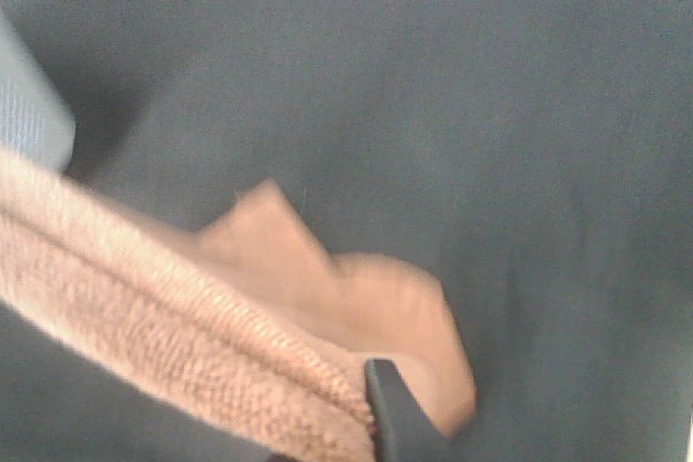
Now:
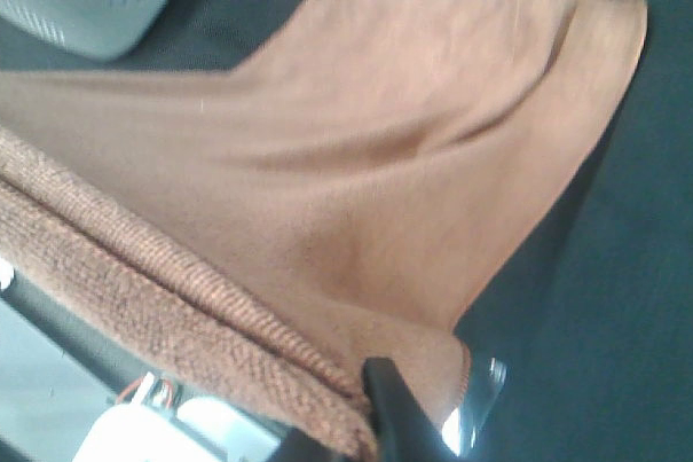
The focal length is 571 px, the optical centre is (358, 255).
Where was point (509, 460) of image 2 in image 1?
out of view
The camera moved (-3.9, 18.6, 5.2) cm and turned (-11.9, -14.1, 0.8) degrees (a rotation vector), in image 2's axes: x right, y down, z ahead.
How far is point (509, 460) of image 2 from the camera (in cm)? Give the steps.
Same point in image 1: out of view, so can't triangulate
Estimated depth ≈ 35.8 cm
